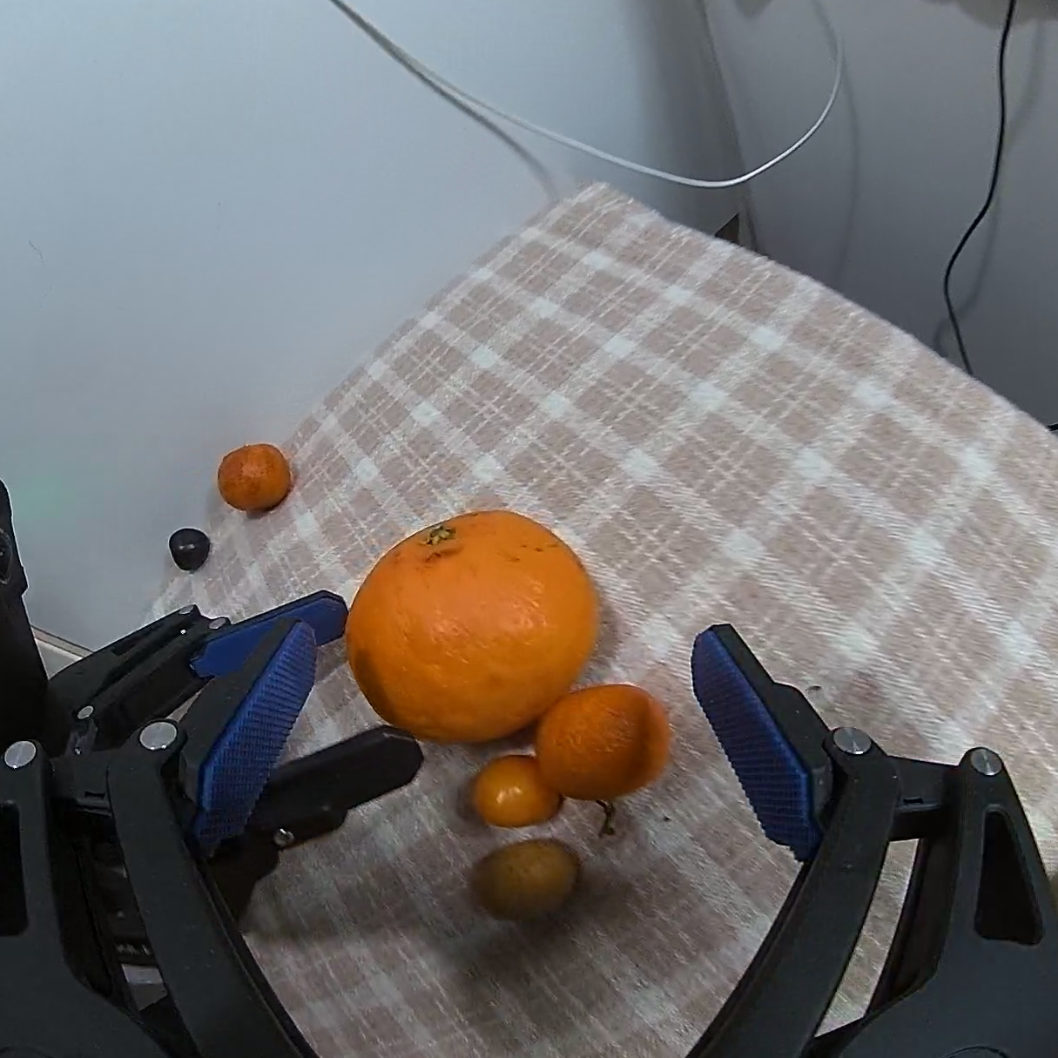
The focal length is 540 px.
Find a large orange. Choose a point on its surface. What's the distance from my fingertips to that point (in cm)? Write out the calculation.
Where the fingertips would meet: at (503, 631), depth ~ 12.9 cm
Large orange: at (472, 626), depth ~ 12.4 cm
Forward = object depth - fingertip depth = 12.4 - 12.9 = -0.5 cm
Right of the fingertips ~ -0.7 cm
Down from the fingertips ~ -0.3 cm
Straight-line distance = sqrt(forward**2 + right**2 + down**2) = sqrt((-0.5)**2 + (-0.7)**2 + (-0.3)**2) = 0.9 cm
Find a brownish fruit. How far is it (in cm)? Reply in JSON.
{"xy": [529, 878], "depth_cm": 11.7}
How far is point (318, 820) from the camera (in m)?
0.095
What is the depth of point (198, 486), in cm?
27.6
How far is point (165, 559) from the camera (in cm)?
28.5
